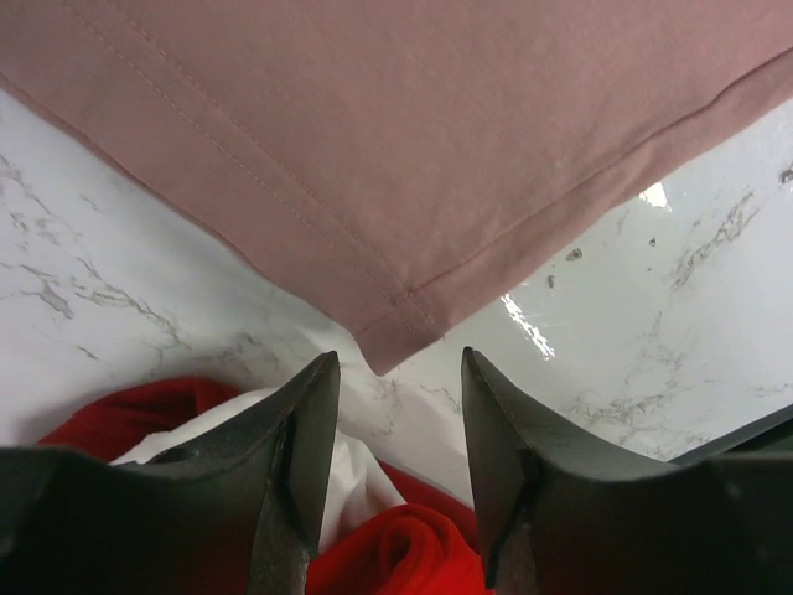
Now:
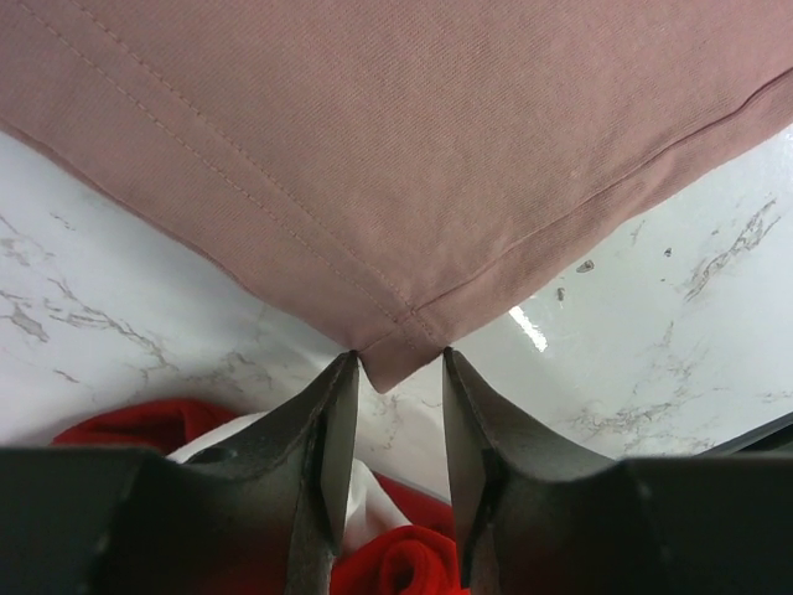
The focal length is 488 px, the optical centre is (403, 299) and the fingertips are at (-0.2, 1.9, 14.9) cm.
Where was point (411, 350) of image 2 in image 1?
[408, 332]
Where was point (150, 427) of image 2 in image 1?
[162, 403]
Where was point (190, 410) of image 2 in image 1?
[201, 388]
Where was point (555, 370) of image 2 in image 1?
[549, 357]
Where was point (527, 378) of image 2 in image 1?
[521, 365]
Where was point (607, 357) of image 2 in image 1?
[599, 346]
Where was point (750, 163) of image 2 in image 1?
[726, 155]
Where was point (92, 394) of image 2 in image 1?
[111, 371]
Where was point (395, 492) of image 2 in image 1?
[394, 474]
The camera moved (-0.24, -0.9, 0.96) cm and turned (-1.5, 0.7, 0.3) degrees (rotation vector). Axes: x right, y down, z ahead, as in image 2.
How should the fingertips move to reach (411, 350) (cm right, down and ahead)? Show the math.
In image 1: (408, 332)
Lens distortion: small
Corrected for the turn = (408, 332) rotated by (1.5, -0.7, -0.3) degrees = (402, 319)
Disparity in y = 319 − 350 = -31 px
Pixels from centre = 319 − 299 = 20 px
Depth = (focal length × move down − pixels from centre × move ahead) / disparity = (488 × (-0.9) − 20 × 0.96) / (-31) = (-439.2 − 19.2) / (-31) = -458.4 / (-31) = 14.8 cm
Right of the camera = (x − centre x) × depth / focal length = (411 − 403) × 14.8 / 488 = 0.2 cm
Down from the camera = (y − centre y) × depth / focal length = (350 − 299) × 14.8 / 488 = 1.5 cm
Offset = (right, down, depth) − fingertips = (0.2, 1.5, 14.8) − (-0.2, 1.9, 14.9) = (0.4, -0.4, -0.1) cm
Between the fingers? yes
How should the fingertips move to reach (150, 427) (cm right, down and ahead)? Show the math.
In image 1: (162, 403)
Lens distortion: small
Corrected for the turn = (162, 403) rotated by (1.5, -0.7, -0.3) degrees = (156, 392)
Disparity in y = 392 − 427 = -35 px
Pixels from centre = 392 − 299 = 93 px
Depth = (focal length × move down − pixels from centre × move ahead) / disparity = (488 × (-0.9) − 93 × 0.96) / (-35) = (-439.2 − 89.28) / (-35) = -528.48 / (-35) = 15.1 cm
Right of the camera = (x − centre x) × depth / focal length = (150 − 403) × 15.1 / 488 = -7.8 cm
Down from the camera = (y − centre y) × depth / focal length = (427 − 299) × 15.1 / 488 = 4.0 cm
Offset = (right, down, depth) − fingertips = (-7.8, 4.0, 15.1) − (-0.2, 1.9, 14.9) = (-7.6, 2.1, 0.2) cm
Between the fingers? no
